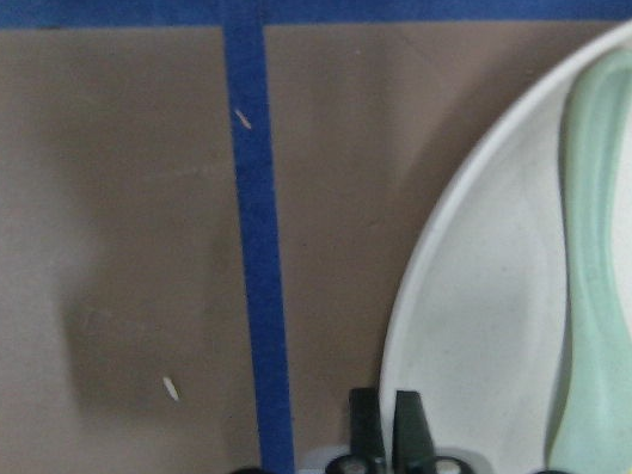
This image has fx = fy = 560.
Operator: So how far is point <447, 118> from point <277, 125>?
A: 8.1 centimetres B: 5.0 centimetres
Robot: B
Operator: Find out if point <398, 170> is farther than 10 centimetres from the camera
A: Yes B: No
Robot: A
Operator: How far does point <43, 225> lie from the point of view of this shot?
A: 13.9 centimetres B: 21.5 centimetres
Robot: A
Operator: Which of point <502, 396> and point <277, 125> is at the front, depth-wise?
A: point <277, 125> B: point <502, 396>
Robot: A
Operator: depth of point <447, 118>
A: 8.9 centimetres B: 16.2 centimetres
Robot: B
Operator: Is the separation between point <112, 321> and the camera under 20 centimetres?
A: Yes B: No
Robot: A
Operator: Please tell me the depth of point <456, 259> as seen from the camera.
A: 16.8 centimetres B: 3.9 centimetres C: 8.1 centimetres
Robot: A
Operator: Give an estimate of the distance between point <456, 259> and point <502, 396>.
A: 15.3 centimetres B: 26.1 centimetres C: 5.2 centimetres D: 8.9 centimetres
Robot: C
